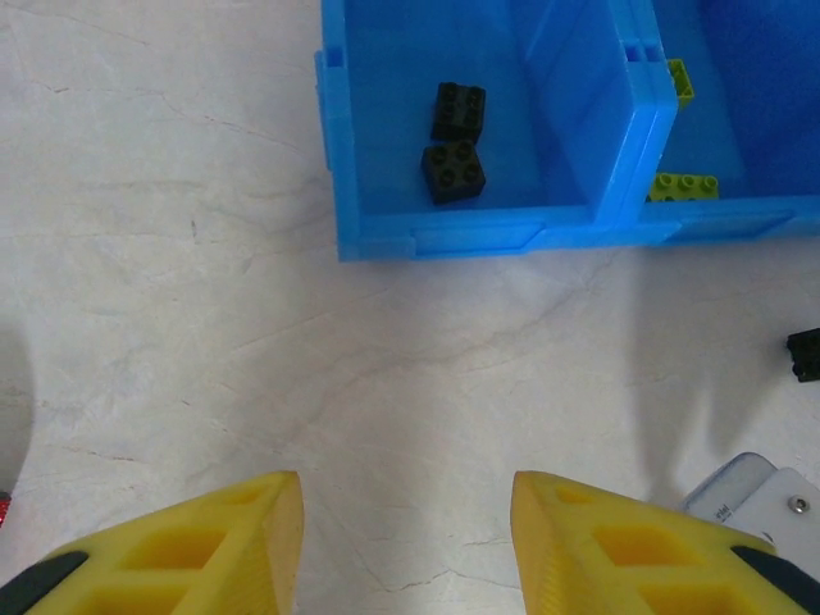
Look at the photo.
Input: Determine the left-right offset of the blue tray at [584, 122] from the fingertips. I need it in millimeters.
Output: 101 millimeters right
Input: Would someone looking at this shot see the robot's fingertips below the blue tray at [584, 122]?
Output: yes
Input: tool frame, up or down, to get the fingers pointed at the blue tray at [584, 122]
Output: up
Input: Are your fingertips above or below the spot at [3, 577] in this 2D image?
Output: above
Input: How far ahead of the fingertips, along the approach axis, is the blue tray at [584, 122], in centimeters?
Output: 22.8 centimeters
